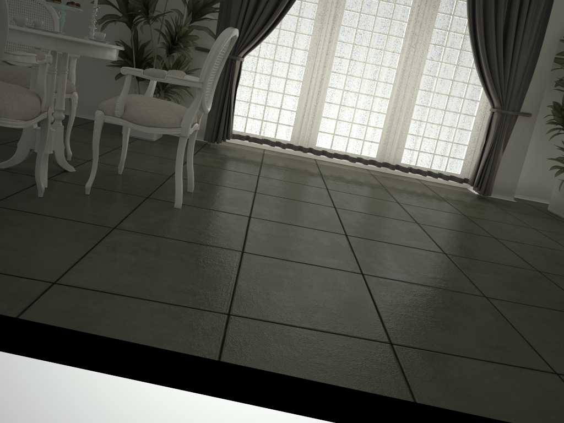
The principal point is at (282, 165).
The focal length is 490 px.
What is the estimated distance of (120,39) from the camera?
508cm

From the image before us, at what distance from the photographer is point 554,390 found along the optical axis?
1636 mm

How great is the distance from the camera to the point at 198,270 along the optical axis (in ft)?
6.61

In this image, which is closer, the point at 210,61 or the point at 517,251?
the point at 210,61

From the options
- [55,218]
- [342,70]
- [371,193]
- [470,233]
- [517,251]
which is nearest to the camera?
[55,218]

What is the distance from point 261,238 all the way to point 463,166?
339 cm

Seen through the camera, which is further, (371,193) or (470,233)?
(371,193)

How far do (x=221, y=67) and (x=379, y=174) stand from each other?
9.36 ft

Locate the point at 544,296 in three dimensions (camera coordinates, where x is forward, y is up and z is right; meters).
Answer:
(2.54, -0.68, 1.38)

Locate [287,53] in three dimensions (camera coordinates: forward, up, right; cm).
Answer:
(507, 117, 6)

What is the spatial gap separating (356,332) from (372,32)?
3852 mm

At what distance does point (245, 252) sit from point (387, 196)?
88.4 inches

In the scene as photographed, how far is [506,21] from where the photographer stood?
16.2 ft

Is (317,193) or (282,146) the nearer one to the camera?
(317,193)

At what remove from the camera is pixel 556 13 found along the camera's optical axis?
504 centimetres

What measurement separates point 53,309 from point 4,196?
3.77ft

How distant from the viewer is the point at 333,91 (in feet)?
16.7

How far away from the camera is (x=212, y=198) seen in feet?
10.3

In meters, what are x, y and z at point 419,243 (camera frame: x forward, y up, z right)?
(3.05, -0.49, 0.86)

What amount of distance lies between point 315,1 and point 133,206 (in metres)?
3.17

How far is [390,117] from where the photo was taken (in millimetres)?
5129

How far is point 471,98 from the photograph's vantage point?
5.10 meters

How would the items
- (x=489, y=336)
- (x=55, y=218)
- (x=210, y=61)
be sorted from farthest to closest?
1. (x=210, y=61)
2. (x=55, y=218)
3. (x=489, y=336)
